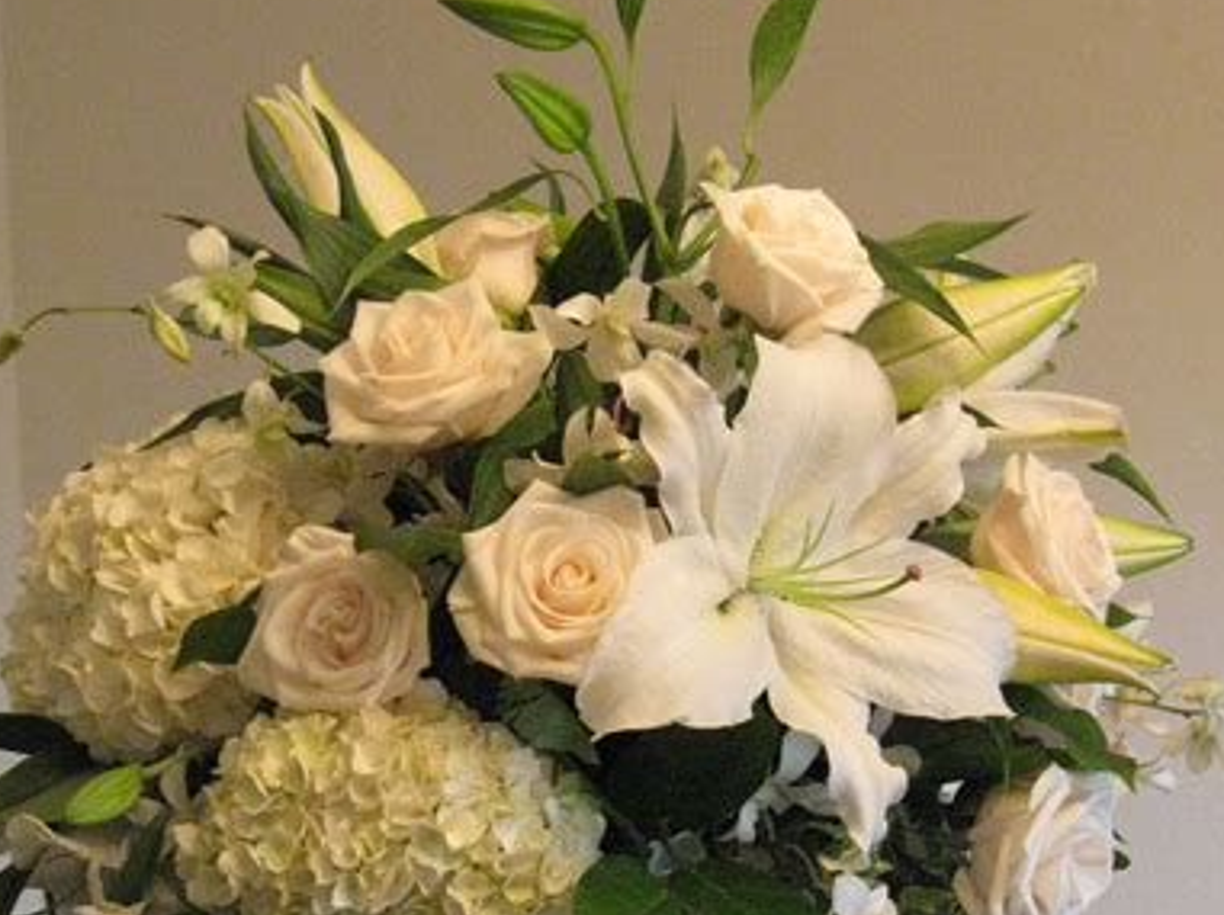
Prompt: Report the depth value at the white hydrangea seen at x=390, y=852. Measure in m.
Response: about 1.46 m

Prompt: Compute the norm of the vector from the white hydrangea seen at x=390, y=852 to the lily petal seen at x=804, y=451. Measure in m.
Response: about 0.25 m

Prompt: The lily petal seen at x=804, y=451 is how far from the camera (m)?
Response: about 1.51 m

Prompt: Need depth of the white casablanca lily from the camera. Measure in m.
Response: about 1.53 m

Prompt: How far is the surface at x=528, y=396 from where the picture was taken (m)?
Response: about 1.54 m

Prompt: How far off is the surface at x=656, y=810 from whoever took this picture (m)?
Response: about 1.54 m

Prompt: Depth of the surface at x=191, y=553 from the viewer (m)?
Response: about 1.54 m

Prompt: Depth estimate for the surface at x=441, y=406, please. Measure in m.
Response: about 1.51 m

